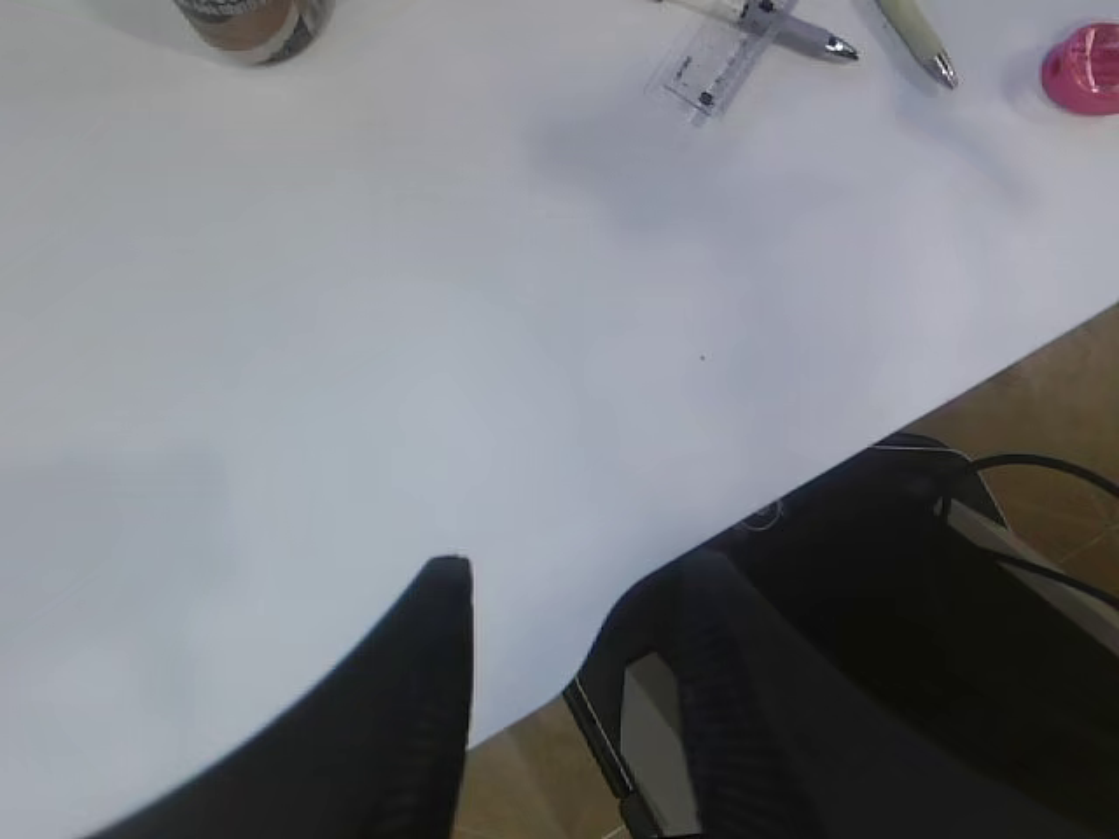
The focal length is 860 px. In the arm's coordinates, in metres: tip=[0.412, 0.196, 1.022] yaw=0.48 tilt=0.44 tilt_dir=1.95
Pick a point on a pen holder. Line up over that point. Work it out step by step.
Pen holder: pixel (1081, 65)
Where the gripper would land: (540, 506)
Offset right in the picture: about 0.232 m
Offset up in the picture: about 0.194 m
Picture right, in the arm's axes = (cos(yaw), sin(yaw)) = (cos(0.48), sin(0.48)) = (0.887, 0.462)
Picture up, in the arm's axes = (-sin(yaw), cos(yaw)) = (-0.462, 0.887)
Move = offset right * picture right + offset up * picture up = 0.232 * (0.887, 0.462) + 0.194 * (-0.462, 0.887) = (0.116, 0.279) m
Target = tip + move = (0.412, 0.196) + (0.116, 0.279) = (0.528, 0.475) m
Distance to move = sqrt(0.116^2 + 0.279^2) = 0.302 m
Lined up already (within 0.02 m)? 0.302 >= 0.02, so no
